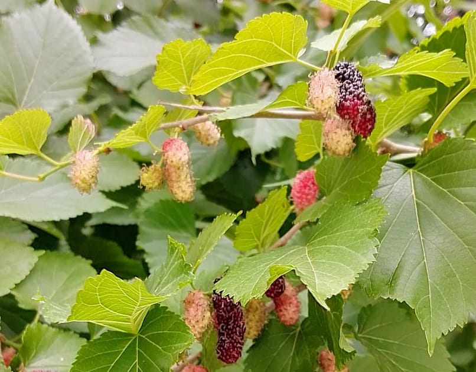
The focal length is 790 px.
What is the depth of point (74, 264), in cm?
36.2
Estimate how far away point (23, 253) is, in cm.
34.1
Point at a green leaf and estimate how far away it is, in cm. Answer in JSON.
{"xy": [314, 257], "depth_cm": 27.0}
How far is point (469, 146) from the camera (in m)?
0.303
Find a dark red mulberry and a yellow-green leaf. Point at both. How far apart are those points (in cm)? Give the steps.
Dark red mulberry: pixel (228, 328), depth ≈ 29.1 cm
Yellow-green leaf: pixel (253, 50), depth ≈ 28.3 cm
Difference in the image plane ≈ 10.1 cm
Depth difference = 29.1 - 28.3 = 0.8 cm
Distance = √(difference in the image plane² + depth difference²) = √(10.1² + 0.8²) = 10.1 cm
